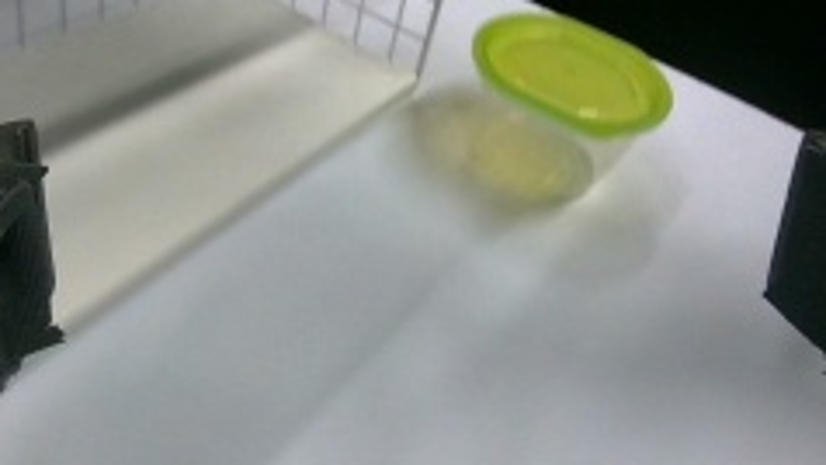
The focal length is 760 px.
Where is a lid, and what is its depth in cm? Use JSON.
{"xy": [557, 67], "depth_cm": 39.3}
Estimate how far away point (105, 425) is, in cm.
25.6
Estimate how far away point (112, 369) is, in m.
0.272
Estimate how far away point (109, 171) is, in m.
0.331
